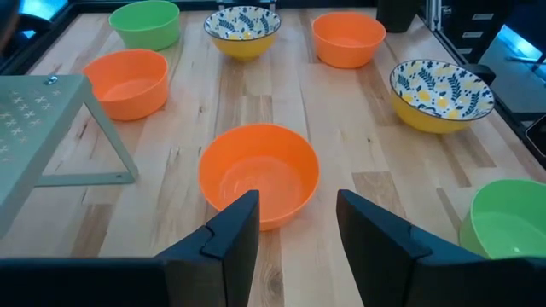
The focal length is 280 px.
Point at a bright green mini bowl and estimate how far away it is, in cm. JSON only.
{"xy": [142, 20], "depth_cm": 52.1}
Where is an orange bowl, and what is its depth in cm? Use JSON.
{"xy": [125, 73], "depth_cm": 41.9}
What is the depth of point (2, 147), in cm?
16.8
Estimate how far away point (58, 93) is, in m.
0.203
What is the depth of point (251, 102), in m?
0.399
